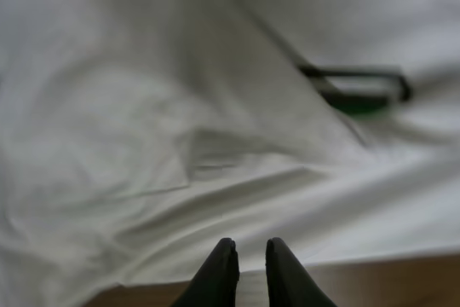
The white fabric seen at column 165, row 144 sits on which side of the fingers, left or right?
1. right
2. left
=> 2. left
In the hand cam, gripper up or down to aim squarely at the white fabric?
1. up
2. down
=> 1. up
Along the tool's pointing axis, how far past the tip is the white fabric?
1. 6.6 cm
2. 12.6 cm
3. 23.9 cm
4. 3.5 cm
=> 1. 6.6 cm
